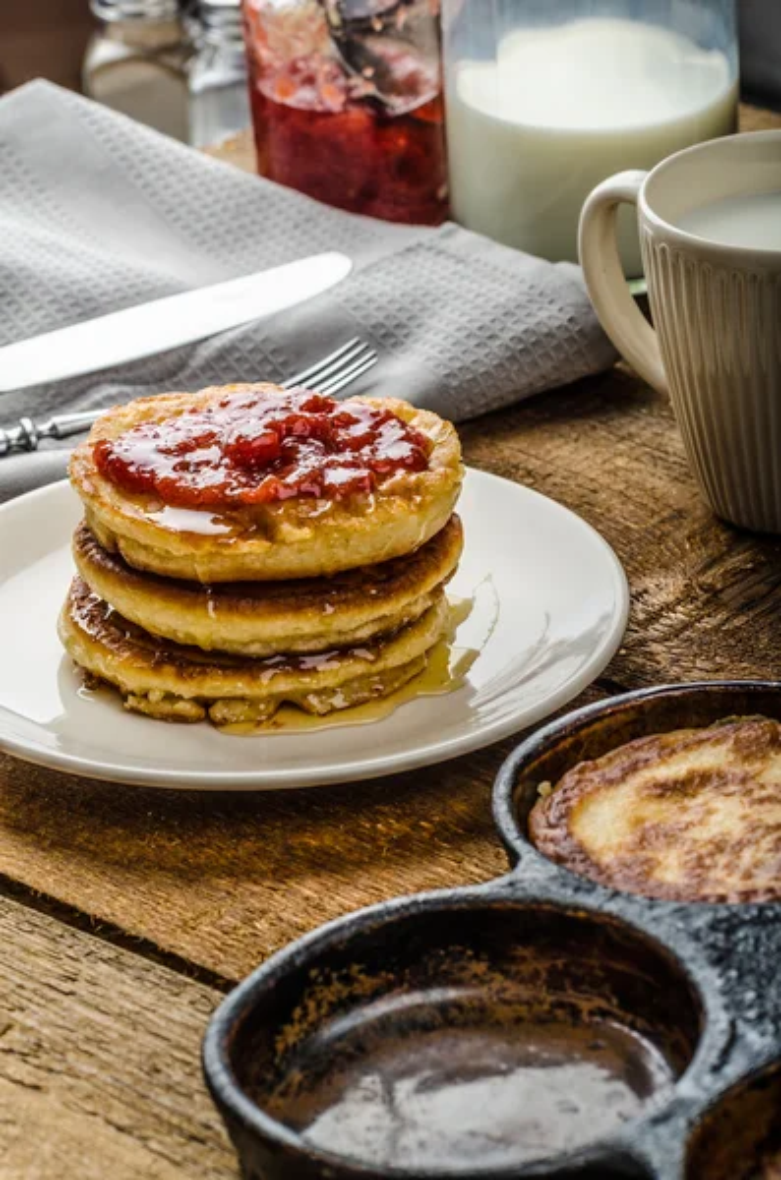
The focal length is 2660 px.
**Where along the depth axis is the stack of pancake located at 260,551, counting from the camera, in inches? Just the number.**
26.0

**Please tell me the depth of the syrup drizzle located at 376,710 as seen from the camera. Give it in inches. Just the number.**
27.0

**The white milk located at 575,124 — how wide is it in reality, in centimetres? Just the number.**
9.4

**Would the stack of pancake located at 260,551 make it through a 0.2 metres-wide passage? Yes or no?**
Yes.

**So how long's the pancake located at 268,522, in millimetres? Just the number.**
92

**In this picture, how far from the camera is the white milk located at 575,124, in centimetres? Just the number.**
94.0

